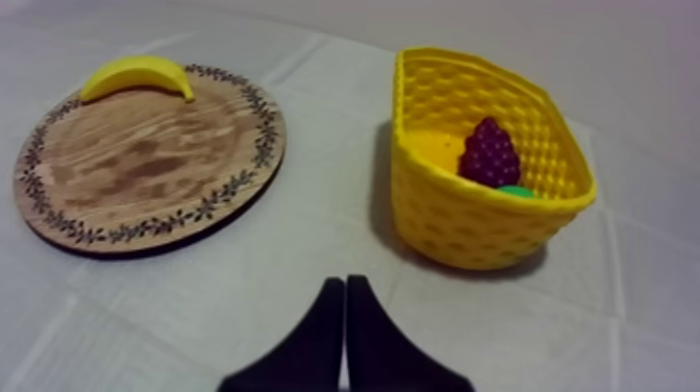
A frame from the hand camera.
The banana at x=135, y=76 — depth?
Maybe 42.5 cm.

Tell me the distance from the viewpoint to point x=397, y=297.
Point x=397, y=297 sits about 31.0 cm away.

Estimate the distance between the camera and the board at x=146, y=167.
I'd say 35.6 cm.

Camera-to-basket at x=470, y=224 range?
Around 28.2 cm.

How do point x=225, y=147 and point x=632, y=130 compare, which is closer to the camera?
Point x=225, y=147 is the nearer one.

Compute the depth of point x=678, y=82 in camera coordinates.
Estimated at 48.9 cm.

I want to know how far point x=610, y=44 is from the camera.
Maybe 50.3 cm.

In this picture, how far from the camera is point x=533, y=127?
The camera is 41.5 cm from point x=533, y=127.

